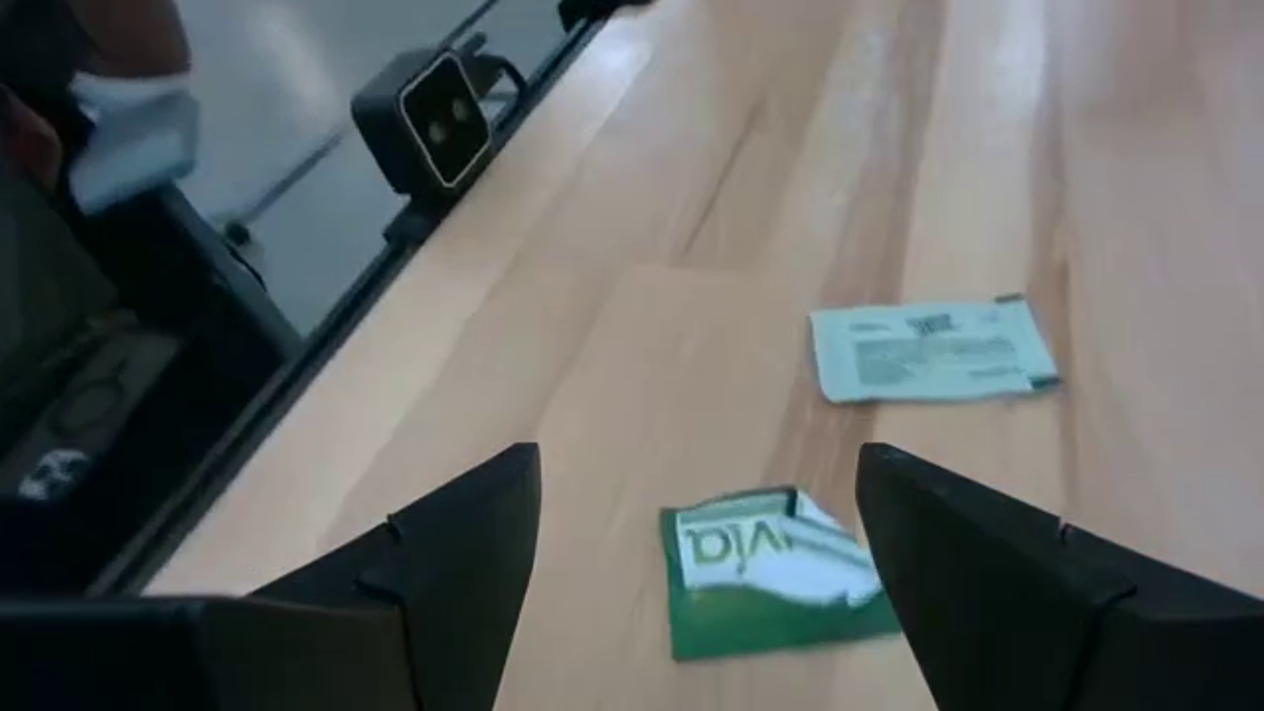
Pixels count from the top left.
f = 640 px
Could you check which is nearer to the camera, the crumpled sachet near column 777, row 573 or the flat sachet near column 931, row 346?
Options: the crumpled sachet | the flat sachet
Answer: the crumpled sachet
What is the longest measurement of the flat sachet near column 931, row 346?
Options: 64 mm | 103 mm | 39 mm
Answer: 64 mm
